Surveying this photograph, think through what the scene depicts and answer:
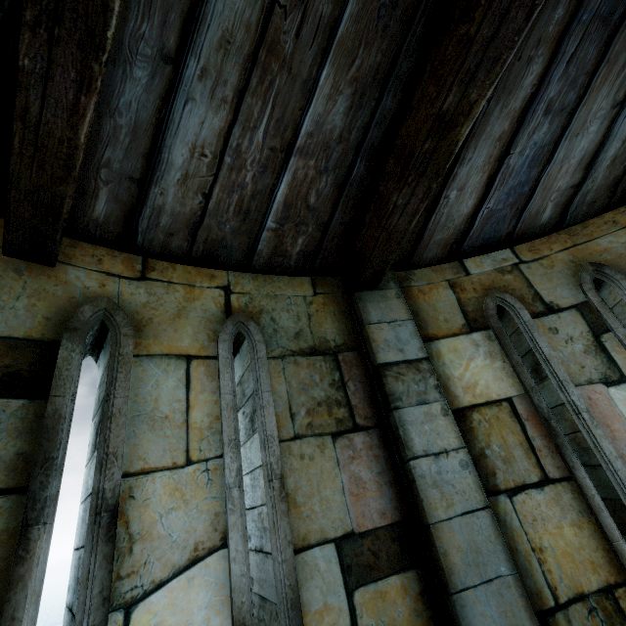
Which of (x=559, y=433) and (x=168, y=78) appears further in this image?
(x=559, y=433)

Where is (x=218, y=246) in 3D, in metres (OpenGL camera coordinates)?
(-0.75, 0.52, -2.48)

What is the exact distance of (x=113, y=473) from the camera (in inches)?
63.7

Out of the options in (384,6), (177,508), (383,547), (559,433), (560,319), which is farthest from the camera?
(560,319)

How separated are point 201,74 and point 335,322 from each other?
197 cm

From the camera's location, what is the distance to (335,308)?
9.63ft

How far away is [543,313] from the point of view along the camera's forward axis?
295cm

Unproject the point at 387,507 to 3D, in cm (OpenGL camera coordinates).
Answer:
(51, -133, -214)

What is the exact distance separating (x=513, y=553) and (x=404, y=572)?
79cm

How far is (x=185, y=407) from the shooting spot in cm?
201

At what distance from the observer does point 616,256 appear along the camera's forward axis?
9.71ft

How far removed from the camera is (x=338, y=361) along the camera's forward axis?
2646mm

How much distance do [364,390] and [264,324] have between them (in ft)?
3.24

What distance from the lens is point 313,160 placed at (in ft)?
6.56

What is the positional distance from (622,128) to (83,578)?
13.9ft

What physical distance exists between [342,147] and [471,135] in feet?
2.90

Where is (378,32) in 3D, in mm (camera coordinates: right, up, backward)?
(310, 1337, -1493)

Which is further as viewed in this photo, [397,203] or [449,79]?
[397,203]

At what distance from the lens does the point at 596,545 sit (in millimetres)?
2135

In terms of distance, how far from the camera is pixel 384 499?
216 centimetres

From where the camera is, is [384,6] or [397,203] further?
[397,203]

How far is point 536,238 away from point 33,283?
4.28 m

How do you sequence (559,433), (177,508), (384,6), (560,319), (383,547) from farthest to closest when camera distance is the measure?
(560,319) > (559,433) > (383,547) > (177,508) > (384,6)
